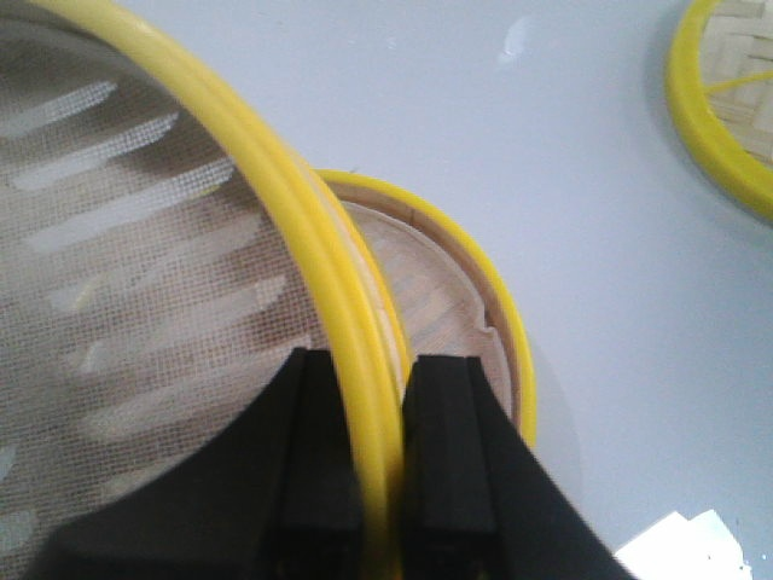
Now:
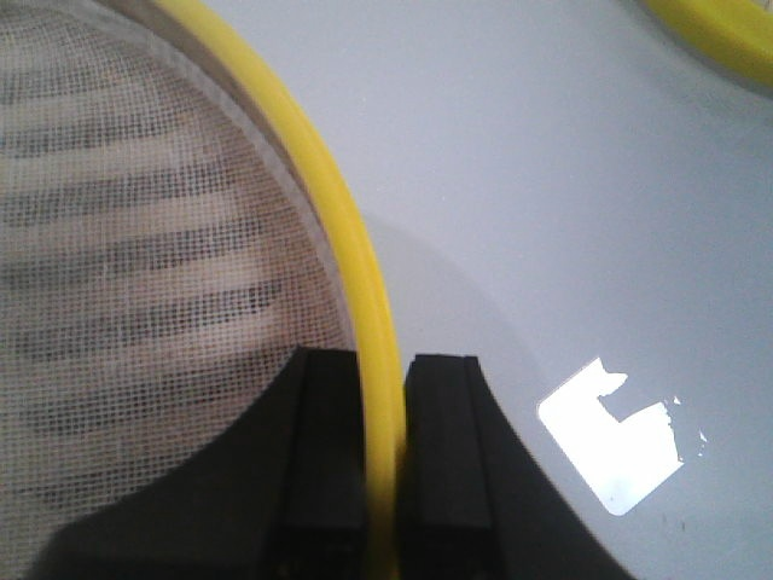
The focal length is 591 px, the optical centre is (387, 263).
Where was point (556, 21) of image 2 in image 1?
[632, 184]
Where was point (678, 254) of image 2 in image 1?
[719, 336]
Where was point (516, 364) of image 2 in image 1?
[607, 398]
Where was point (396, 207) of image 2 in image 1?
[527, 290]
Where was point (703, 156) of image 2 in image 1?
[734, 274]
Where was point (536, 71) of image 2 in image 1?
[619, 214]
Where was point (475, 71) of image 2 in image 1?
[579, 211]
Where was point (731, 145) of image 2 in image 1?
[753, 268]
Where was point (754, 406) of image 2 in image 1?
out of view
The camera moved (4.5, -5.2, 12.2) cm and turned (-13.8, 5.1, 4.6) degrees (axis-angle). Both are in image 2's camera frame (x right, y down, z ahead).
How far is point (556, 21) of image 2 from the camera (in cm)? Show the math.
Same point in image 1: (632, 184)
Lens distortion: small
Without the rotation = (632, 184) rotated by (13.8, -5.1, -4.6) degrees = (573, 18)
Disparity in x = 573 - 556 = 17 px
Pixels from centre = 573 - 387 = 186 px
Depth = (focal length × move right - pixels from centre × move ahead) / disparity = (591 × 4.5 - 186 × 12.2) / 17 = (2659.5 - 2269.2) / 17 = 390.3 / 17 = 23.0 cm
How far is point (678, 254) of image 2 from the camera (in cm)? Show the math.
Same point in image 1: (719, 336)
Lens distortion: small
Without the rotation = (719, 336) rotated by (13.8, -5.1, -4.6) degrees = (653, 169)
Disparity in y = 169 - 254 = -85 px
Pixels from centre = 169 - 263 = -94 px
Depth = (focal length × move down - pixels from centre × move ahead) / disparity = (591 × (-5.2) - (-94) × 12.2) / (-85) = (-3073.2 - (-1146.8)) / (-85) = -1926.4 / (-85) = 22.7 cm
